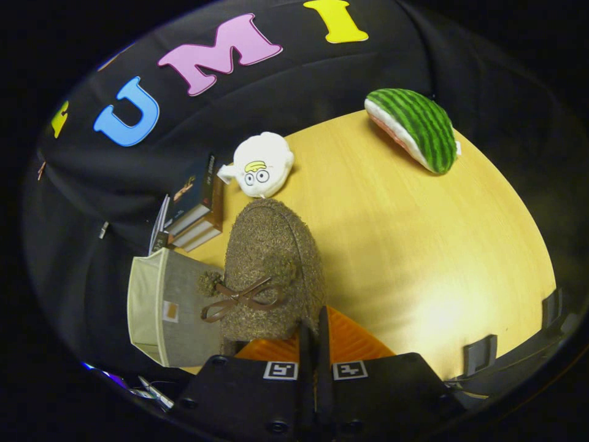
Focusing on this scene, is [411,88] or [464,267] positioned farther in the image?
[411,88]

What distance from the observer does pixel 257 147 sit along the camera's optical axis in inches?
18.06

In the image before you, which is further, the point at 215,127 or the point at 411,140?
the point at 215,127

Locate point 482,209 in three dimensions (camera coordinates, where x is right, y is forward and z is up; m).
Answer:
(0.332, 0.241, 0.030)

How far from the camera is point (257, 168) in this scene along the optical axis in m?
0.442

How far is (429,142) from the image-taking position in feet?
0.868

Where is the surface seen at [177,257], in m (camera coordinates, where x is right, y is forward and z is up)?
(-0.223, 0.328, -0.075)

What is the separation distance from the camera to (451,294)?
0.213m

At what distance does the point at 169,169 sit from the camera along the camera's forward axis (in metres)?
0.743

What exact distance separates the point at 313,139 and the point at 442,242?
48.1 cm

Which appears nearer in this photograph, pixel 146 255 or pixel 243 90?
pixel 243 90

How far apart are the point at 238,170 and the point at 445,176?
461 millimetres

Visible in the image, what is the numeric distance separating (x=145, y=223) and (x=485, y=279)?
1394 millimetres

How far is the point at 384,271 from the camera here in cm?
29.0

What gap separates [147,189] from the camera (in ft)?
2.578

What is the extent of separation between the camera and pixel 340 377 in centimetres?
5.2

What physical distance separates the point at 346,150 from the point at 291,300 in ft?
1.515
